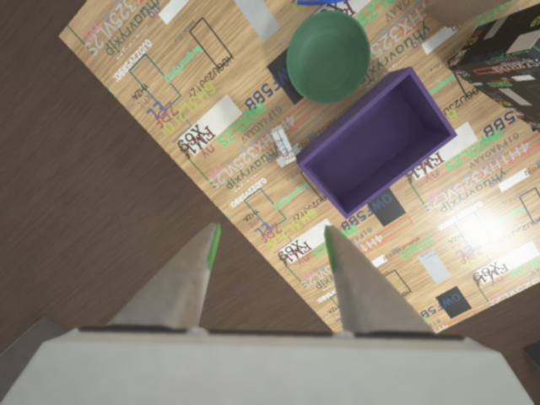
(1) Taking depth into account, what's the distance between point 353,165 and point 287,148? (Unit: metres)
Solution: 0.152 m
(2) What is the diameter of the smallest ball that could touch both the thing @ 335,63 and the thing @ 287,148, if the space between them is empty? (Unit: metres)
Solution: 0.057 m
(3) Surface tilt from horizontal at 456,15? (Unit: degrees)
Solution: 90°
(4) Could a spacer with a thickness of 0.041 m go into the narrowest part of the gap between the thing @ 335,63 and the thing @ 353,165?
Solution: nope
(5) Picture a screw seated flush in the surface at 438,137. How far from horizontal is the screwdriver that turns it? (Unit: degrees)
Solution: 0°
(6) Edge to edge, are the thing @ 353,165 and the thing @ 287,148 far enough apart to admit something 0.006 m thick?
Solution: yep
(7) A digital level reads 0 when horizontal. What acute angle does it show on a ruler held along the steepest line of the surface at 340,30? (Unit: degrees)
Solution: 40°
